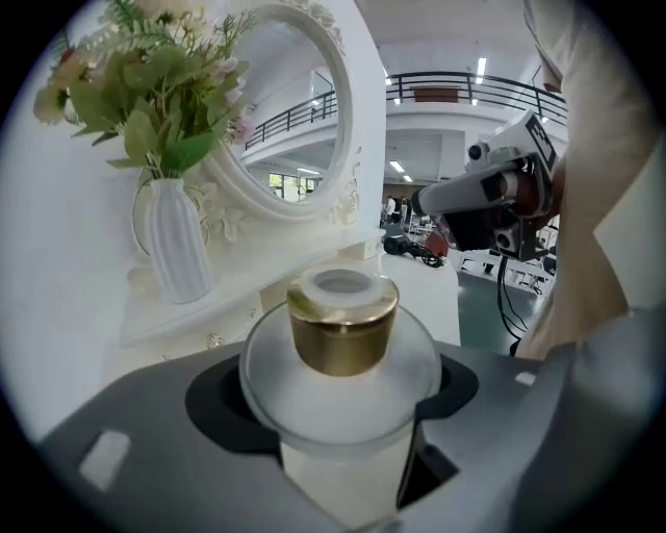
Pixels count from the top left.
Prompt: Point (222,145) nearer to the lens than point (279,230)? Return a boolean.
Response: True

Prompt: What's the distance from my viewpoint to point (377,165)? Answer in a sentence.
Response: It's about 795 mm away.

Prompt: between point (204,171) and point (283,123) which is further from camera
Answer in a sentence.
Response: It's point (283,123).

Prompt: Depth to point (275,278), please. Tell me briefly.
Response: Somewhere near 217 mm.

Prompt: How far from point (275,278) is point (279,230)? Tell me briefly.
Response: Around 166 mm, point to point.

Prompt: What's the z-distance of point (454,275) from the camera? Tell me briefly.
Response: 457 mm or so.

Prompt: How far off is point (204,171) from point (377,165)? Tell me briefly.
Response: 867 mm or so.

